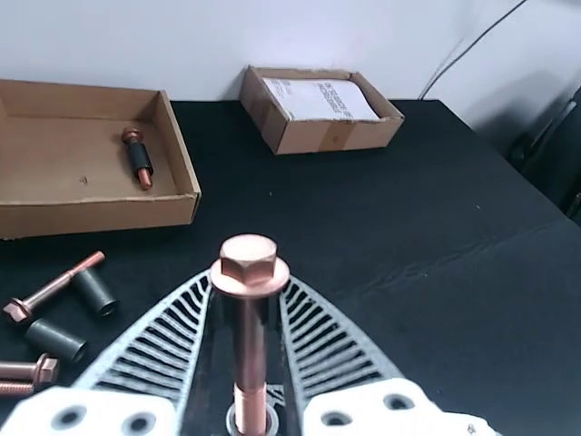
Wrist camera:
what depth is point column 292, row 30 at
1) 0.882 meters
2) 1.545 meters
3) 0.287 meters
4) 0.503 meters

4

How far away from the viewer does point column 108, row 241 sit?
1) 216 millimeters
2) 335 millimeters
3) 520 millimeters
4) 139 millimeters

2

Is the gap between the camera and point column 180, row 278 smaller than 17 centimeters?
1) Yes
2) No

2

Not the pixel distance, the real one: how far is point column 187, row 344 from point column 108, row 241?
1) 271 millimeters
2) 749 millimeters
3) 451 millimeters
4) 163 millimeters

1

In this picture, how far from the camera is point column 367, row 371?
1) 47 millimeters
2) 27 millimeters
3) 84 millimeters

3

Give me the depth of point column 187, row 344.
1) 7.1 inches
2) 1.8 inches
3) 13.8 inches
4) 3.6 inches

4

